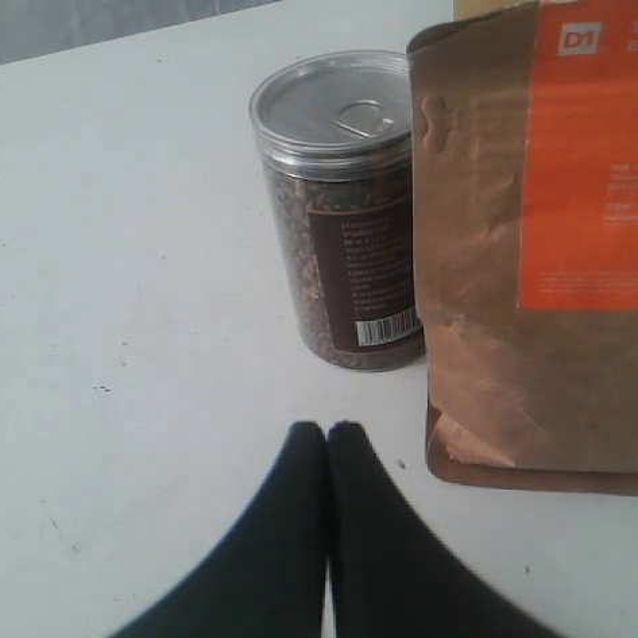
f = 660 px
Going to the silver-topped can at x=339, y=203 after the kraft pouch at x=587, y=269, would the gripper head left or right?
Answer:
Left
Suppose a bug flipped the camera feed horizontally. Would the silver-topped can at x=339, y=203 then show up to the left or right of the kraft pouch at x=587, y=269?
Answer:
Right
